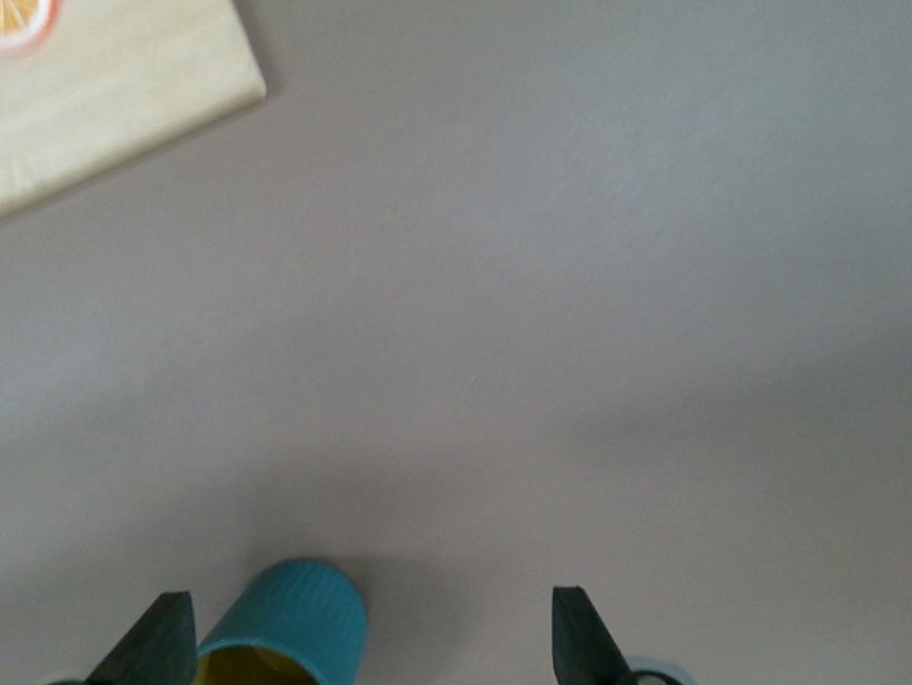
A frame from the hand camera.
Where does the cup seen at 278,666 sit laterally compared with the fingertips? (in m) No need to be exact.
left by 0.07
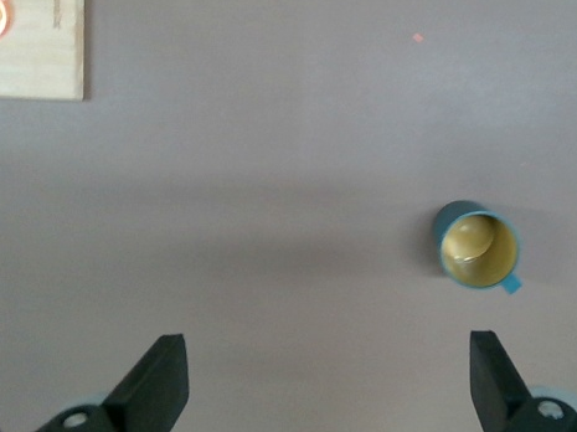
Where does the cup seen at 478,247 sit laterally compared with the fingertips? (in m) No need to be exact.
right by 0.16
